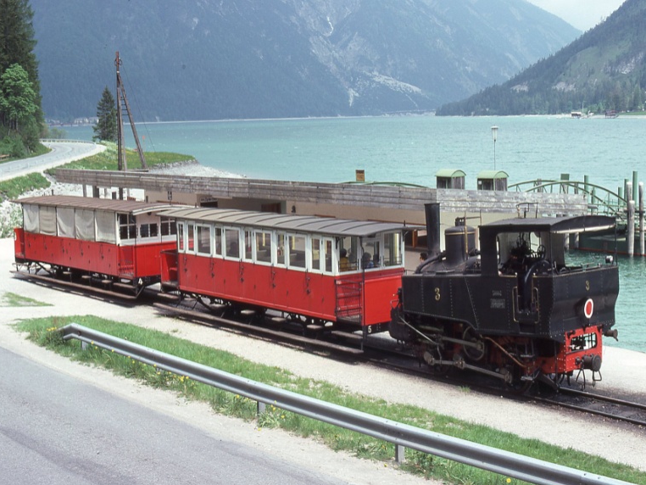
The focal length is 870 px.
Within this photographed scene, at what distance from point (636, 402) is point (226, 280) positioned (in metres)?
10.7

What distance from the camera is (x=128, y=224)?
88.0 ft

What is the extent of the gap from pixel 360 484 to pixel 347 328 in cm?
999

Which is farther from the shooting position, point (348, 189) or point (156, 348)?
point (348, 189)

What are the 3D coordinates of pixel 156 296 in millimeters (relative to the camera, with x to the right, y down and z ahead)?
(-5325, 1721, 27780)

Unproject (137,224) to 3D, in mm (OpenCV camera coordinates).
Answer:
(-5708, -562, 26777)

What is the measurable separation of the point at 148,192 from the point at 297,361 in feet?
64.7

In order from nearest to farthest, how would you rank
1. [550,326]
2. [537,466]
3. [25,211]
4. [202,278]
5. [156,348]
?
[537,466]
[550,326]
[156,348]
[202,278]
[25,211]

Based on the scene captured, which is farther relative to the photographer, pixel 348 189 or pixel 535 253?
pixel 348 189

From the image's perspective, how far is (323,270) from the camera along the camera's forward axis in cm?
1931

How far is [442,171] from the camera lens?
28.1 m

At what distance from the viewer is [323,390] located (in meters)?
15.7

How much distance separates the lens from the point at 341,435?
1141cm

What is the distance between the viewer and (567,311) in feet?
49.7

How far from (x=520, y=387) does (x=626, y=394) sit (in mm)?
2072

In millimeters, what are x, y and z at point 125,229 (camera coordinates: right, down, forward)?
(-6080, -405, 26811)

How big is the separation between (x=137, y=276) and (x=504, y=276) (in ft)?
45.6

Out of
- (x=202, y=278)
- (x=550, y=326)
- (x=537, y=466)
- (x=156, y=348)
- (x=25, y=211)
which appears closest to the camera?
(x=537, y=466)

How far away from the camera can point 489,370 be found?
646 inches

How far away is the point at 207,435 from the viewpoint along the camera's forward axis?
11341 mm

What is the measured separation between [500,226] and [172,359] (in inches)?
242

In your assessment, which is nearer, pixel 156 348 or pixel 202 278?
pixel 156 348

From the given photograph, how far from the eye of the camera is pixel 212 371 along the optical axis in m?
13.2
